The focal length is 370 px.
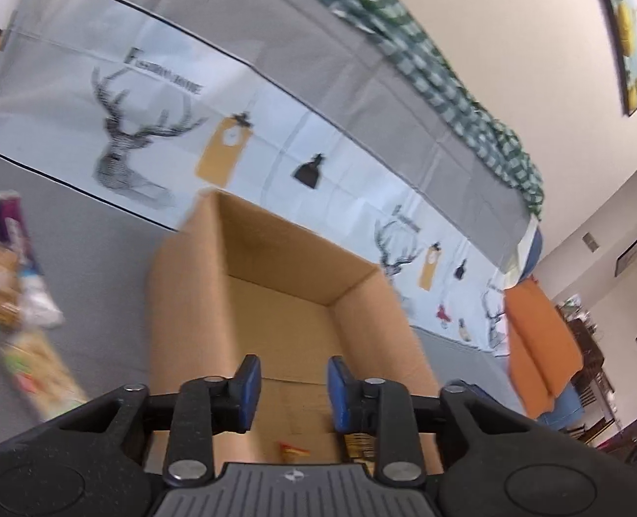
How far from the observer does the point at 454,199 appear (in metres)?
0.904

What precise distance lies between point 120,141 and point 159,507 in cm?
52.0

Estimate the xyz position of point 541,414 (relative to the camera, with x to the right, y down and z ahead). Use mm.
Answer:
(925, 617, 1185)

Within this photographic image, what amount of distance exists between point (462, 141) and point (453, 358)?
543 millimetres

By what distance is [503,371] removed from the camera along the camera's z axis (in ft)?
3.588

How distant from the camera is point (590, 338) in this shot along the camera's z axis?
2.362m

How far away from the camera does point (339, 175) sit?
0.691m

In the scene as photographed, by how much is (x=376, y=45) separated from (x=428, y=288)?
61.7cm

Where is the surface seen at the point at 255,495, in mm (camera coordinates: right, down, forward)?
(-10, 40, 51)

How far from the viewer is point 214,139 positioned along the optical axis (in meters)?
0.536

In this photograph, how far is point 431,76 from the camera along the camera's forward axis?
0.651 m

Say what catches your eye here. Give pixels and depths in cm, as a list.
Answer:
- orange cloth (541, 340): 119.7 cm
- open cardboard box (286, 301): 48.1 cm

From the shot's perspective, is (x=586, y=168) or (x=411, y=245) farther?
(x=586, y=168)

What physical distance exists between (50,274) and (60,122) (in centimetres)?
24.5

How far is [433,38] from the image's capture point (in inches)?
29.06

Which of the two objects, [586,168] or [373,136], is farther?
[586,168]

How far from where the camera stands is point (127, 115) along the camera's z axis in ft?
1.431

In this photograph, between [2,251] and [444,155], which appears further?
[444,155]
